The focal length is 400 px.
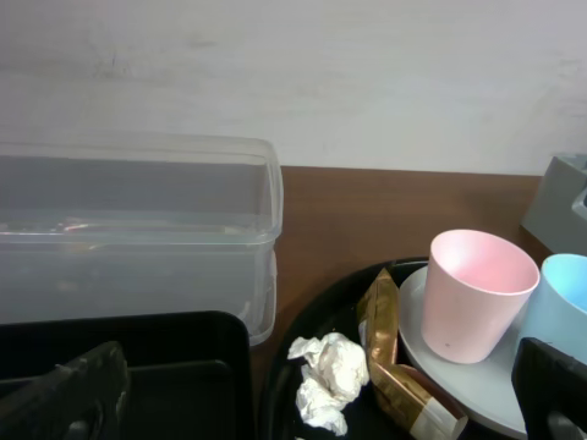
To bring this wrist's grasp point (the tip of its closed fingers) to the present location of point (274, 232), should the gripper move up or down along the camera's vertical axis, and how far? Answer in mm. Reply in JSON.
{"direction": "up", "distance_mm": 25}

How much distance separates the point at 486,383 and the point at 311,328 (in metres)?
0.141

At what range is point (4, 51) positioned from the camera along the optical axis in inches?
20.93

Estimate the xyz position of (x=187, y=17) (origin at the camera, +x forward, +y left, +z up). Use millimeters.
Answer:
(528, 137, 264)

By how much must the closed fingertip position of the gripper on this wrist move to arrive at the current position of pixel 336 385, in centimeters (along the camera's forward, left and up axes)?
(16.7, -2.3, -7.6)

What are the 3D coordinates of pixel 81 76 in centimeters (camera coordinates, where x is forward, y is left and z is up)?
(55.2, 28.4, 19.3)

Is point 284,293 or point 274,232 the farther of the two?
point 284,293

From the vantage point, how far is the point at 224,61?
1.827 ft

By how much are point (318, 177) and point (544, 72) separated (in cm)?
39.7

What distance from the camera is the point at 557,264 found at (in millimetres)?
281

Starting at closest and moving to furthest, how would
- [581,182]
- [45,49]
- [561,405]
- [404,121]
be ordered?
[561,405] < [581,182] < [45,49] < [404,121]

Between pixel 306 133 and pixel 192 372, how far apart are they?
1.372ft

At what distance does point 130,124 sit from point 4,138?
17.3 centimetres

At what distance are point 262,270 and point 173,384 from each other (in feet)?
0.330

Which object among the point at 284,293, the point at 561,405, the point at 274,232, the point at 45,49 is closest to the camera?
the point at 561,405

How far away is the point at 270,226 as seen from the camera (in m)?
0.279

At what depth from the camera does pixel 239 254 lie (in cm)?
26.4

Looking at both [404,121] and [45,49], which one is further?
[404,121]

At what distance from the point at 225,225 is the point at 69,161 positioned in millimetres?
170

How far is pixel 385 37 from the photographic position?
0.556 meters

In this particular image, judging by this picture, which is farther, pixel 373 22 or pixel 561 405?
pixel 373 22

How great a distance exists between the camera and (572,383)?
70mm

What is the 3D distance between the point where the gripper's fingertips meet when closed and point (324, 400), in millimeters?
183

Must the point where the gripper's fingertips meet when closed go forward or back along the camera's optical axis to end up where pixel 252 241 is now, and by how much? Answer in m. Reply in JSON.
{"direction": "forward", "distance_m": 0.166}

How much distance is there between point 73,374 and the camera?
0.260ft

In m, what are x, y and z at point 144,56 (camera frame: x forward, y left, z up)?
(0.546, 0.198, 0.219)

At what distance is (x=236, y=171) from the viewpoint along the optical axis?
16.99 inches
